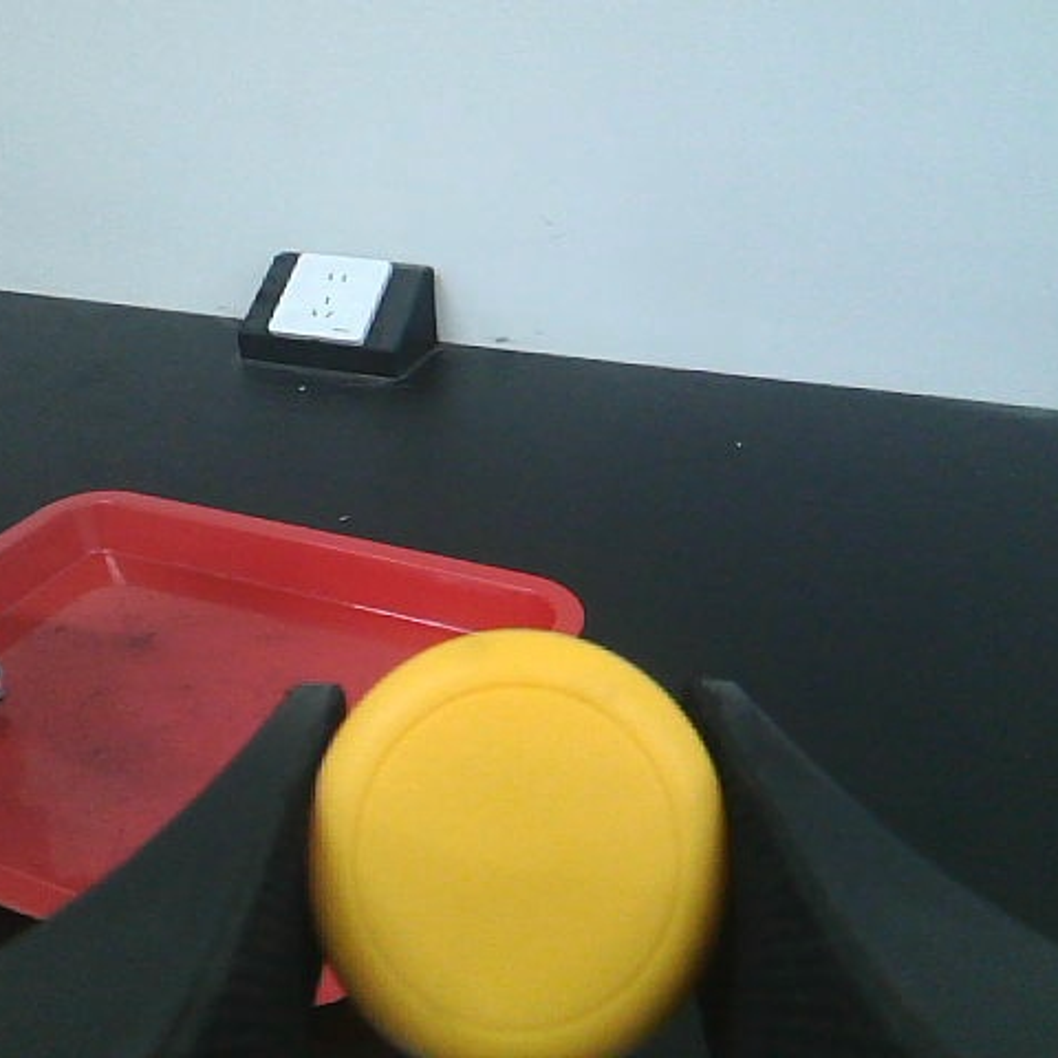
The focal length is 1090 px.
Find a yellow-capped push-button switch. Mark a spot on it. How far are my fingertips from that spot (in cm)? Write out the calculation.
Where the fingertips would meet: pixel (514, 764), depth ≈ 12.0 cm
Yellow-capped push-button switch: pixel (521, 821), depth ≈ 9.8 cm
Ahead = object depth - fingertip depth = 9.8 - 12.0 = -2.2 cm
Right of the fingertips ≈ 0.1 cm
Down from the fingertips ≈ -0.1 cm
Distance = √(ahead² + right² + down²) = √((-2.2)² + 0.1² + (-0.1)²) = 2.2 cm
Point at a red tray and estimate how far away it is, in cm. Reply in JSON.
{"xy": [157, 622], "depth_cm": 58.8}
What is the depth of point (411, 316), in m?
0.901
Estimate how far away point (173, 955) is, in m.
0.069
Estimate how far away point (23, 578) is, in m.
0.609
